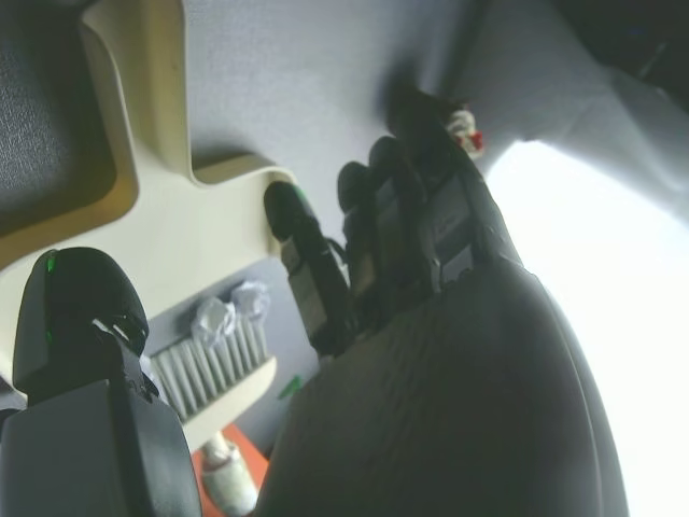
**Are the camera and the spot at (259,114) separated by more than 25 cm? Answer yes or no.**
no

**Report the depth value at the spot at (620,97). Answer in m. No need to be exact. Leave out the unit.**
0.27

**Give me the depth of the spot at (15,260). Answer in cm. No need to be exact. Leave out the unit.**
12

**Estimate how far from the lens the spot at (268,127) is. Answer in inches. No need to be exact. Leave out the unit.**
8

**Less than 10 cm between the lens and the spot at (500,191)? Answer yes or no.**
no

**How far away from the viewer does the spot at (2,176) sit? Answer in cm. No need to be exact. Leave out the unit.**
12

